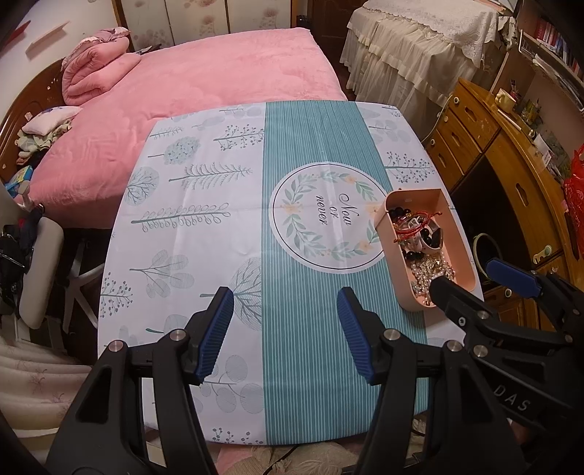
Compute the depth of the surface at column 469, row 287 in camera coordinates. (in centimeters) I'd estimate 25.0 centimeters.
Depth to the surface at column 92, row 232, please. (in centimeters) It's about 91.9 centimeters away.
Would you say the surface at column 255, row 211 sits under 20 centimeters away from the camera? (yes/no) No.
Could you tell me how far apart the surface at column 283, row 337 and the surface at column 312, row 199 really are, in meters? The distance is about 0.209 meters.
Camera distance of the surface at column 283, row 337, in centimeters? Around 25.7 centimeters.
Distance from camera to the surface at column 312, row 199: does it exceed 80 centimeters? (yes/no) No.
